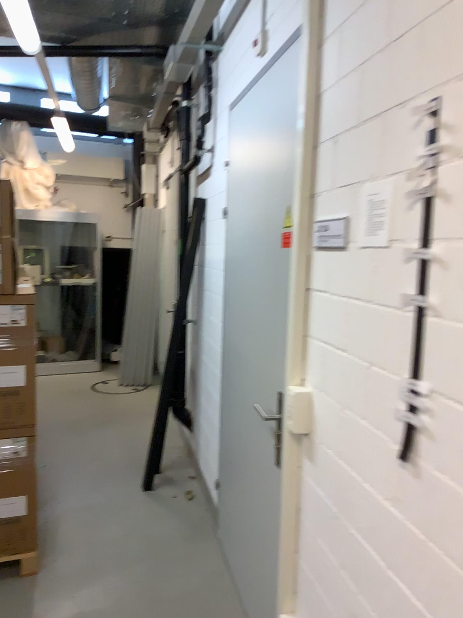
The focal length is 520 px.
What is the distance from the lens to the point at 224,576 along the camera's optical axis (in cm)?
254

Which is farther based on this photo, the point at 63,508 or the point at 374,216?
the point at 63,508

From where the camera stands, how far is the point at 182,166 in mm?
3923

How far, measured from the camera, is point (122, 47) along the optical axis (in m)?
3.57

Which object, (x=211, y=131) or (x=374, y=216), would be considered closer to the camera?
(x=374, y=216)

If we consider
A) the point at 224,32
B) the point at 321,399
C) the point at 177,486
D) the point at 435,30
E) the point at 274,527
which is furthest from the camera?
the point at 177,486

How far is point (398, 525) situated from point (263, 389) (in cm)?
98

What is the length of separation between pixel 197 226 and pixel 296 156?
1.90 metres

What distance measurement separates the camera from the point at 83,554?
8.80ft

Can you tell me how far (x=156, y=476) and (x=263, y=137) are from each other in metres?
2.45

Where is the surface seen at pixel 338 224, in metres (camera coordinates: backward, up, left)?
(-1.44, 0.24, -0.30)

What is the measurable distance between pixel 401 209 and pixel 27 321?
1.86 m

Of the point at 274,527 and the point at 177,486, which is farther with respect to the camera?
the point at 177,486

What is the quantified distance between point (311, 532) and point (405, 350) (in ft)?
2.65

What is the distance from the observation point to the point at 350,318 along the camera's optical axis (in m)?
1.37

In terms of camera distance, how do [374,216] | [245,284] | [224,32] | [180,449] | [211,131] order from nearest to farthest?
1. [374,216]
2. [245,284]
3. [224,32]
4. [211,131]
5. [180,449]

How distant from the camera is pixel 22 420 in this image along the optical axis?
2.42m

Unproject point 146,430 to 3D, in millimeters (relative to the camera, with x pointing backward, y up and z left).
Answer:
(-4501, -1056, 740)

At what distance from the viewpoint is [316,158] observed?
5.22 feet

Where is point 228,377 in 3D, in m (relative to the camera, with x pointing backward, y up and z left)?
(-2.66, -0.35, 0.01)

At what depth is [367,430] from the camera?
4.19ft

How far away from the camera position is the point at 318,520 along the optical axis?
1.56 metres

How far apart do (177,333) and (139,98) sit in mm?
2595
